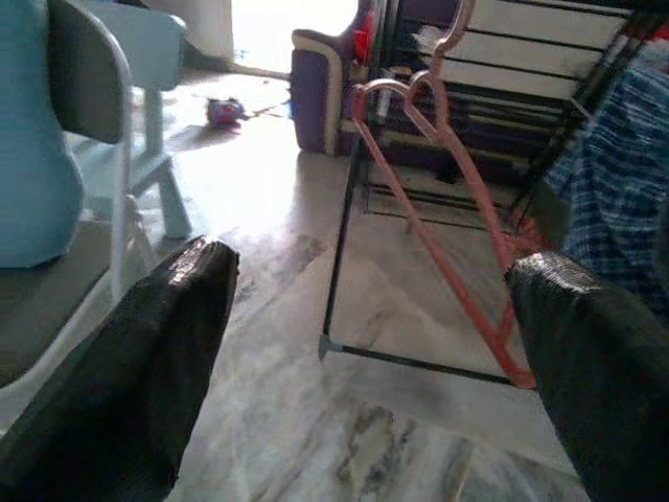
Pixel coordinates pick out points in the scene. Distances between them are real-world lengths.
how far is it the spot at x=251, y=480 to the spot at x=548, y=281 81.2 cm.
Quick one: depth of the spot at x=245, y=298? 109.4 cm.
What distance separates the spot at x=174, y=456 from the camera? 7.1 cm.
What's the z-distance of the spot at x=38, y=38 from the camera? 51.1 cm.
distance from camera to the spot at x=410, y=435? 85.6 cm.
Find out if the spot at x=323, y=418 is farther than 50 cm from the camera Yes.
